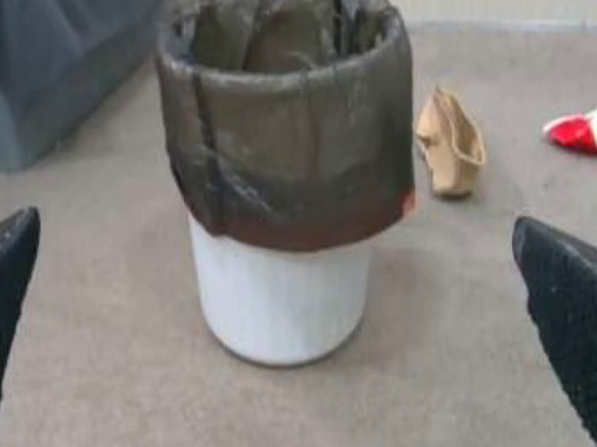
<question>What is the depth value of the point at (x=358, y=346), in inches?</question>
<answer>26.2 in</answer>
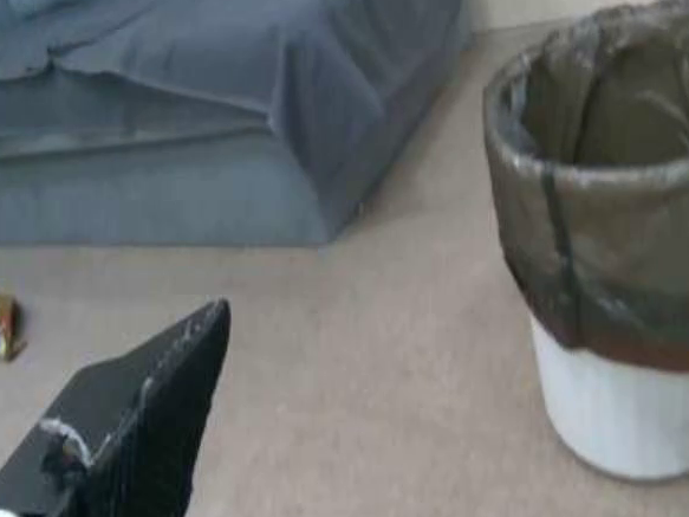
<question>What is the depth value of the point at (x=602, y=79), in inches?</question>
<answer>23.0 in</answer>
